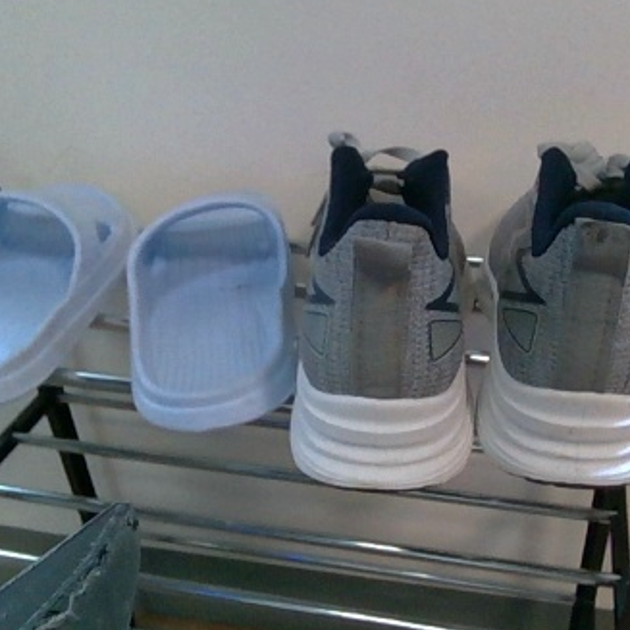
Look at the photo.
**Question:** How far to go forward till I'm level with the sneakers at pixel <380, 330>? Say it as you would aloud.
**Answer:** twenty-two centimetres

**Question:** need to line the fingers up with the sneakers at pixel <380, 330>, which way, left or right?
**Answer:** left

